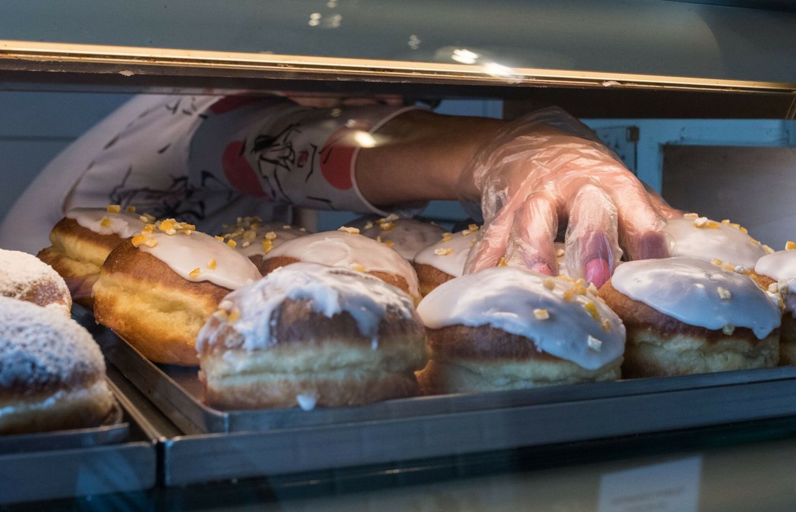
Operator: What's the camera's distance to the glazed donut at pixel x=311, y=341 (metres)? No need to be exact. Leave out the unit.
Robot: 0.48
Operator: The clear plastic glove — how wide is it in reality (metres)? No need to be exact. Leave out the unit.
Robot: 0.11
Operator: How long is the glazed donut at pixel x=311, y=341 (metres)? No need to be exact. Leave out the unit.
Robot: 0.09
